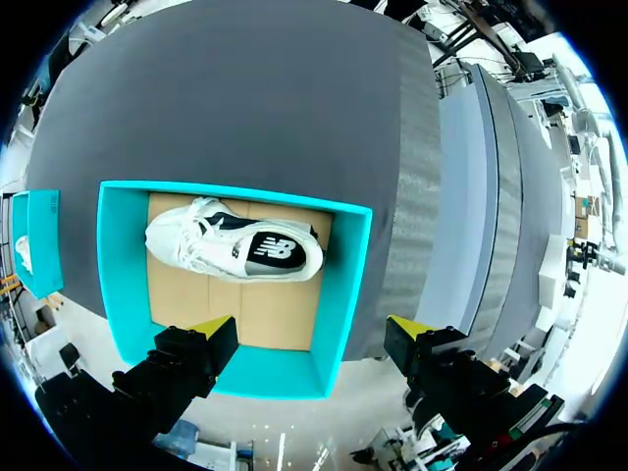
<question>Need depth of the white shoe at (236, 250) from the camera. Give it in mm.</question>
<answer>234 mm.</answer>
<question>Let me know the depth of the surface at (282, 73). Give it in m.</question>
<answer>0.31 m.</answer>
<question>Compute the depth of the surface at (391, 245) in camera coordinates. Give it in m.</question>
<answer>0.40 m.</answer>
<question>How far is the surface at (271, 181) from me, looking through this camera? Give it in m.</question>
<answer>0.34 m.</answer>
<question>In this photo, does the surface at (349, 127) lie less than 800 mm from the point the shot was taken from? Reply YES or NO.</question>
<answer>YES.</answer>
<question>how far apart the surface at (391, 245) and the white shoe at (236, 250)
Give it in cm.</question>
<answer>30 cm.</answer>
